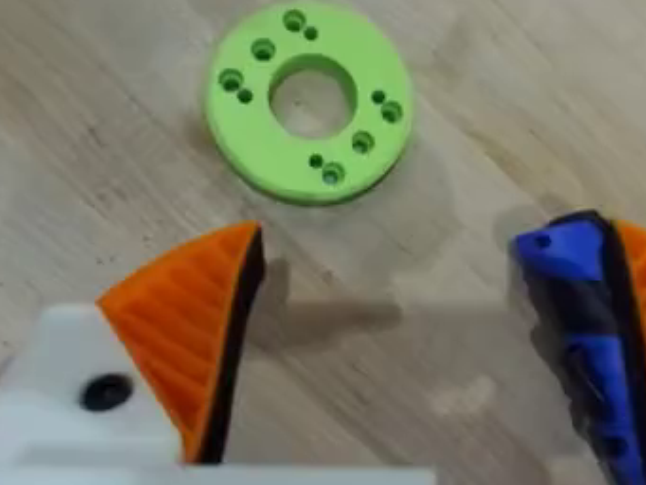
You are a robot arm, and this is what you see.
how wide is the green disc, more than 1 inch?
(A) Yes
(B) No
-> (A) Yes
Give me the depth of the green disc.
(A) 17.8 inches
(B) 11.8 inches
-> (B) 11.8 inches
